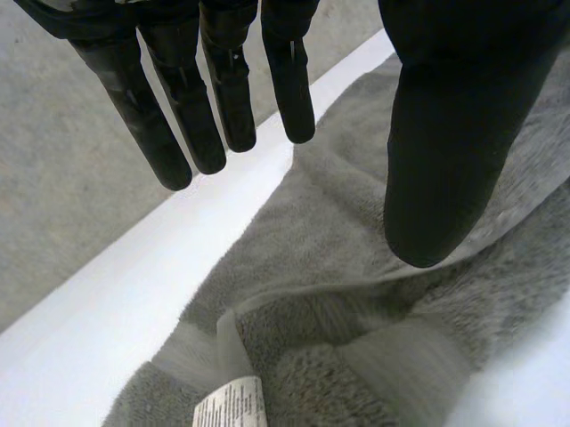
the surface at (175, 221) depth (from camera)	56.1 cm
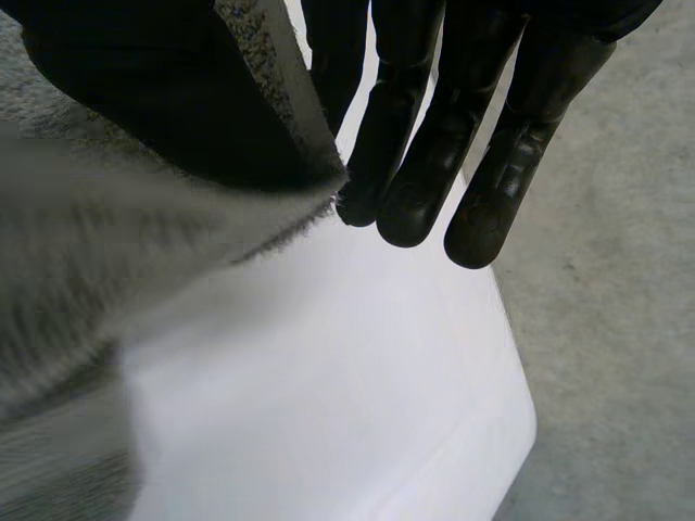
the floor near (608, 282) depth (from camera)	56.4 cm
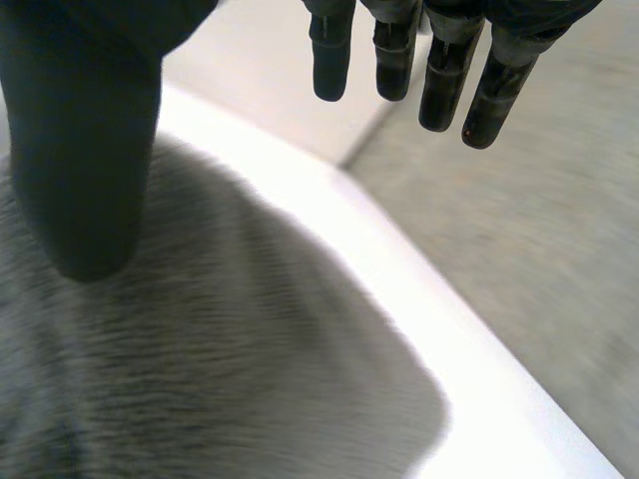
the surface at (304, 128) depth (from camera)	79.8 cm
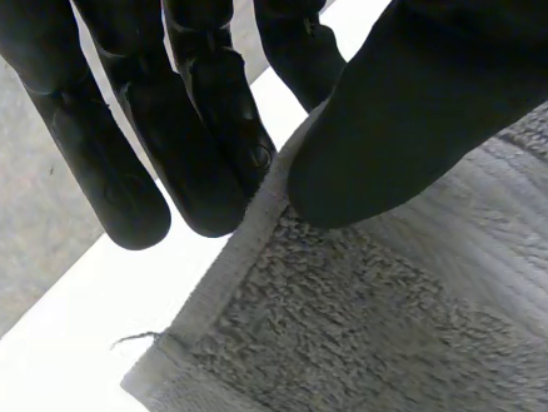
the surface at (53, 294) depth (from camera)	58.7 cm
